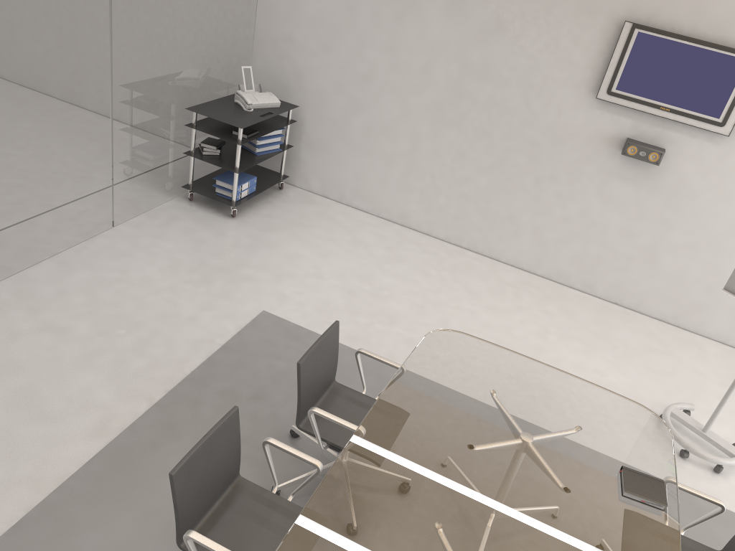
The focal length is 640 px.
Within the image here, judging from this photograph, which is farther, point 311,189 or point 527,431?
point 311,189

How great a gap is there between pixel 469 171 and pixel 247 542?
13.3ft

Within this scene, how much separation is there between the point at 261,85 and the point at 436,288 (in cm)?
270

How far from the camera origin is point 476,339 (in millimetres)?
3495

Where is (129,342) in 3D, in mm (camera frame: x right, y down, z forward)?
(-1500, 423, 4013)

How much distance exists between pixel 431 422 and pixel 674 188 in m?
3.44

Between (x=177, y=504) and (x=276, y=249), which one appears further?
(x=276, y=249)

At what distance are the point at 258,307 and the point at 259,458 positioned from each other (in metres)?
1.42

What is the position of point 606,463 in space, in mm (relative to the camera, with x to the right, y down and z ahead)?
(1070, 845, 2853)

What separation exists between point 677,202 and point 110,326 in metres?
4.41

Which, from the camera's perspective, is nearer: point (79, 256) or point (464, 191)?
point (79, 256)

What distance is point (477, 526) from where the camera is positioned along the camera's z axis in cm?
242

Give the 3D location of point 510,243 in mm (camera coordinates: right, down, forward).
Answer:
(1322, -295, 5877)

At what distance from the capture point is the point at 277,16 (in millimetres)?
5867

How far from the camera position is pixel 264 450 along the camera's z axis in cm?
271

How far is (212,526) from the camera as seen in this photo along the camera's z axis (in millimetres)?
2532

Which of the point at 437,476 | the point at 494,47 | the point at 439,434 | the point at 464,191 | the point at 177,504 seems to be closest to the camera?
the point at 177,504

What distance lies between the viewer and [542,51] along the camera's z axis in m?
5.10

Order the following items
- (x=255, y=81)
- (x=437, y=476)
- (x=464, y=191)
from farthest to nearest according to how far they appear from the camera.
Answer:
(x=255, y=81) > (x=464, y=191) > (x=437, y=476)

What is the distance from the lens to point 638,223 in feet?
17.6

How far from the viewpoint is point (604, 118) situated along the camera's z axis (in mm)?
5124

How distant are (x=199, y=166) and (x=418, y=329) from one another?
2.72m

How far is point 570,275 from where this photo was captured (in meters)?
5.78
